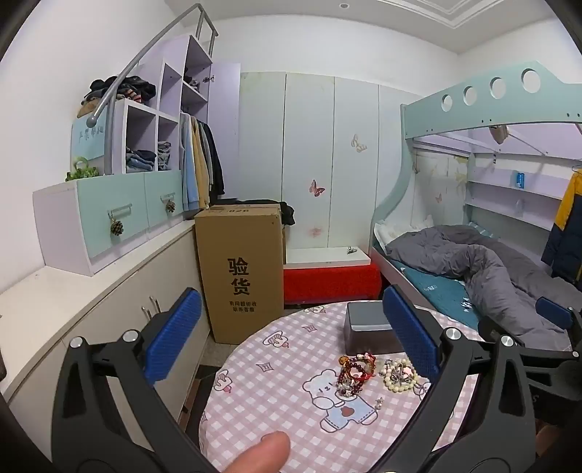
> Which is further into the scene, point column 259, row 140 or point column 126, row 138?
Point column 259, row 140 is further away.
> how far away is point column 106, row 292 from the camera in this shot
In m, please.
Close to 0.4 metres.
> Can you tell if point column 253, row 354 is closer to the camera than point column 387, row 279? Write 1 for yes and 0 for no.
1
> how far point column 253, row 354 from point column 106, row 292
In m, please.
Close to 0.4 metres.
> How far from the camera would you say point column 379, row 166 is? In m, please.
The camera is 1.7 metres from point column 379, row 166.
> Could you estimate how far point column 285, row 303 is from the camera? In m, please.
It's about 1.6 metres away.
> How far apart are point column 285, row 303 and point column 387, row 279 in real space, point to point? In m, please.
Roughly 0.8 metres in a straight line.
